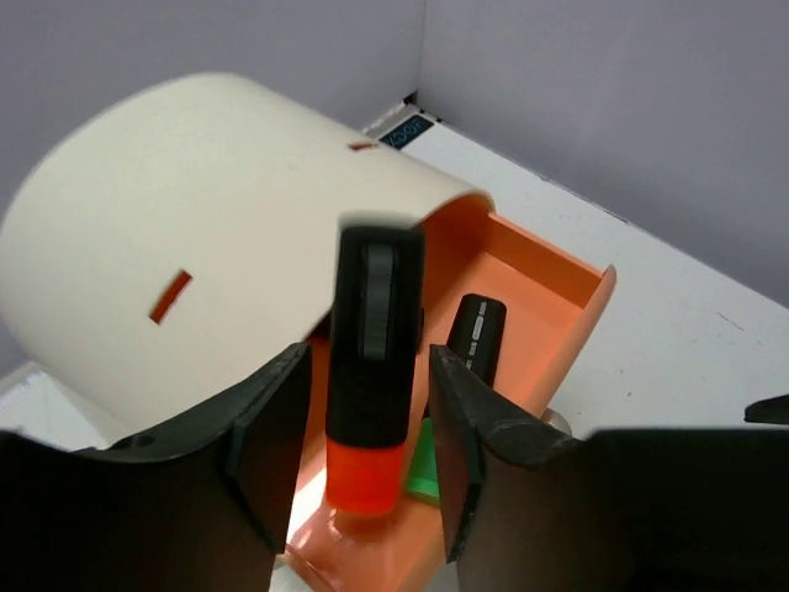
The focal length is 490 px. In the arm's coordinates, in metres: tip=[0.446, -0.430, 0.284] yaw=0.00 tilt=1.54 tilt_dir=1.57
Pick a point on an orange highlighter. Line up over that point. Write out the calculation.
Orange highlighter: pixel (370, 384)
Going straight down, the gripper lands at: (367, 355)
Offset right in the image ~ 0.001 m
Offset up in the image ~ -0.008 m
Image right, in the arm's axes = (cos(yaw), sin(yaw)) = (cos(0.00), sin(0.00)) = (1.000, 0.000)
Image up, in the arm's axes = (-sin(yaw), cos(yaw)) = (0.000, 1.000)
Move = offset right * image right + offset up * image up = 0.001 * (1.000, 0.000) + (-0.008) * (0.000, 1.000) = (0.001, -0.008) m
New position = tip + move = (0.446, -0.430) + (0.001, -0.008) = (0.447, -0.438) m
Distance to move = sqrt(0.001**2 + (-0.008)**2) = 0.008 m
Lined up to begin with (within 0.02 m)? 0.008 < 0.02, so yes
